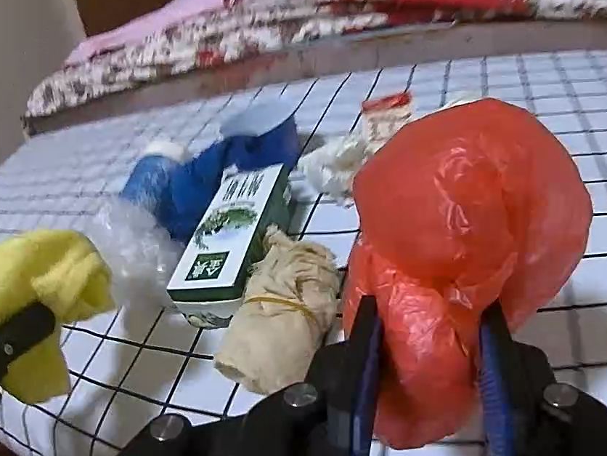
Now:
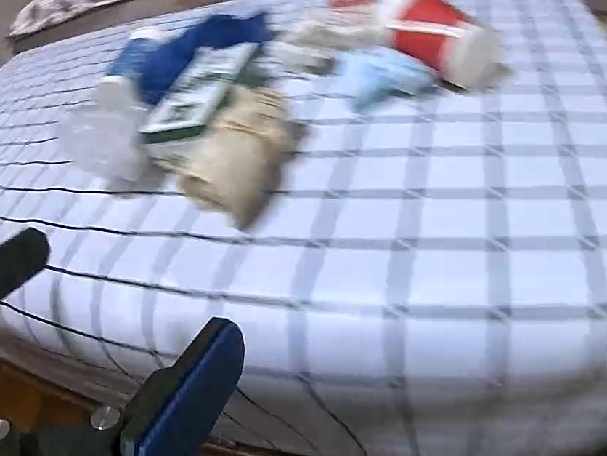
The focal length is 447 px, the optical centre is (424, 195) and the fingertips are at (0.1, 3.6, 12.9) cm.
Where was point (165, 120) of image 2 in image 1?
[192, 276]
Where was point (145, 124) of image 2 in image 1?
[169, 279]
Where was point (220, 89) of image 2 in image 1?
[250, 232]
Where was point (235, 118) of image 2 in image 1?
[273, 283]
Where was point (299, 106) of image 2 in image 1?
[343, 248]
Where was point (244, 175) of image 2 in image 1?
[290, 366]
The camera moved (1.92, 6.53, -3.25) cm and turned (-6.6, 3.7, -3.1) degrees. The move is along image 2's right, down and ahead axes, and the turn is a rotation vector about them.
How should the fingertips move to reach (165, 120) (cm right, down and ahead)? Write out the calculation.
In image 1: (192, 276)
Lens distortion: too large to triangulate
Estimated depth ~ 27.1 cm
Right of the camera ~ -18.0 cm
Down from the camera ~ -5.3 cm
From the fingertips = (right, down, depth) - fingertips = (-18.0, -5.3, 27.1) - (0.1, 3.6, 12.9) = (-18.1, -8.9, 14.2) cm
Between the fingers? no
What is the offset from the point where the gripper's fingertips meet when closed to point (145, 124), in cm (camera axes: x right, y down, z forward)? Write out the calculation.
In image 1: (169, 279)
Lens distortion: too large to triangulate
Estimated depth ~ 27.0 cm
Right of the camera ~ -19.8 cm
Down from the camera ~ -5.0 cm
From the fingertips = (right, down, depth) - fingertips = (-19.8, -5.0, 27.0) - (0.1, 3.6, 12.9) = (-19.9, -8.6, 14.1) cm
Between the fingers? no
